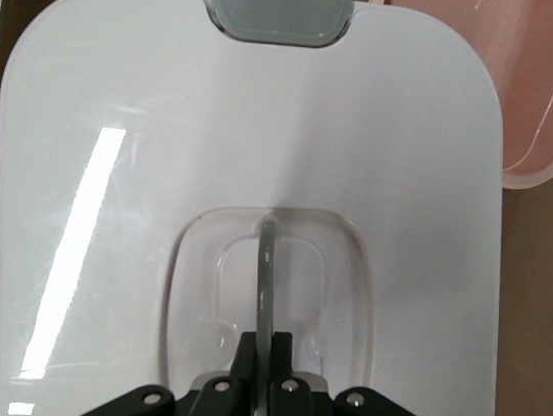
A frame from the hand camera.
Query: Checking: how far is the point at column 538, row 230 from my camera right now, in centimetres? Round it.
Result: ~48 cm.
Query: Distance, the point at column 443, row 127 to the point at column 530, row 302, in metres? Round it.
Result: ~0.43 m.
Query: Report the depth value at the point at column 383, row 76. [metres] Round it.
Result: ~0.18 m.
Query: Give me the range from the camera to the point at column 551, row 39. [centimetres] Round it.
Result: ~42 cm.
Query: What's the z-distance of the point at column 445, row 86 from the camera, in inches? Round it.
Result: ~7 in.
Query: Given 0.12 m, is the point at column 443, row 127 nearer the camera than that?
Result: No.
